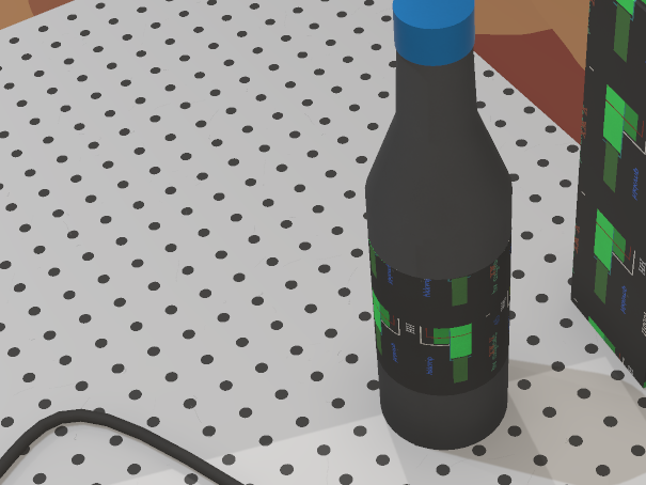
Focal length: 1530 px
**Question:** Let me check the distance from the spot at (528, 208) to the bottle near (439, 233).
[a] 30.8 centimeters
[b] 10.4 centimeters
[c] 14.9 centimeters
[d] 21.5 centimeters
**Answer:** [d]

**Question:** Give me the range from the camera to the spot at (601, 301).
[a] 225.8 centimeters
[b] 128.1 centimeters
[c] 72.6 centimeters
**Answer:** [c]

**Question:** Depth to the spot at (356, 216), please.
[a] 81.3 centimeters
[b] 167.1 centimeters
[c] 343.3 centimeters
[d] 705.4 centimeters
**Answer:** [a]

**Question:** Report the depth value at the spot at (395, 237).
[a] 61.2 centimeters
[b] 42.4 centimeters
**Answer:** [a]

